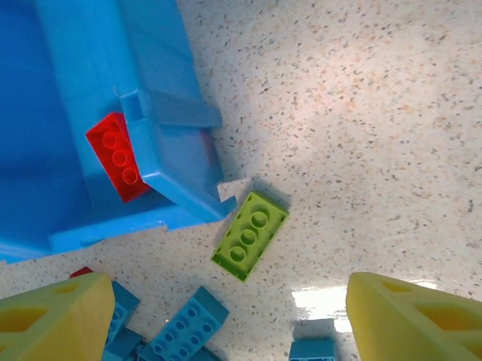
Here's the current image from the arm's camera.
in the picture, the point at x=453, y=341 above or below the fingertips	below
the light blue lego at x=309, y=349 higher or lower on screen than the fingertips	lower
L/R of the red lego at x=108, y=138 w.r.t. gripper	left
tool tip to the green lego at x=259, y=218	14.2 centimeters
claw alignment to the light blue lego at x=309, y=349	6.0 centimeters to the right / 14.4 centimeters down
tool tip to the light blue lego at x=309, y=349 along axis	7.8 centimeters
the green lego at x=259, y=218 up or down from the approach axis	down
